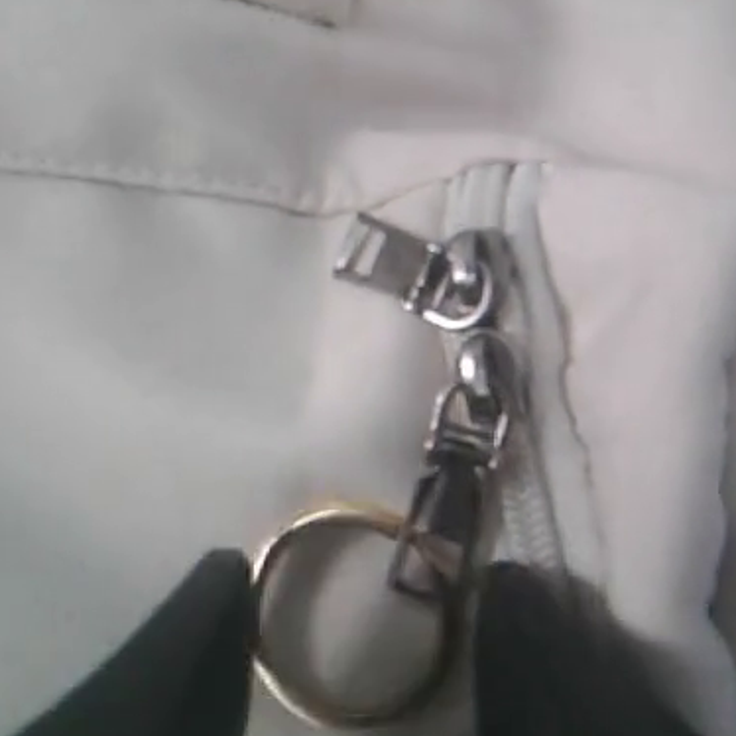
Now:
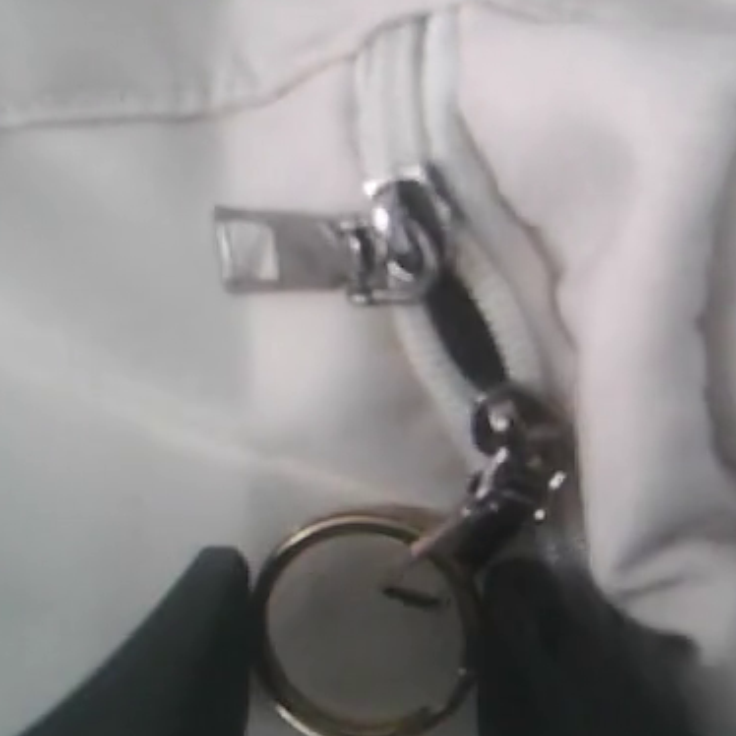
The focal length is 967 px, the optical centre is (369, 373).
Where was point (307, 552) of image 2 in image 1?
moved
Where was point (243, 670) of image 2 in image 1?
on the gripper
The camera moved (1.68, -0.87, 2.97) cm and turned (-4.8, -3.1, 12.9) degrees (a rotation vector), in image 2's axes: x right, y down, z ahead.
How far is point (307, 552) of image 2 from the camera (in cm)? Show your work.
Same point in image 1: it moved, so can't triangulate
Estimated depth ≈ 11.7 cm
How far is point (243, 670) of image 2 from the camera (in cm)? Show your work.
Same point in image 1: it moves with the camera, so can't triangulate
Estimated depth ≈ 10.6 cm
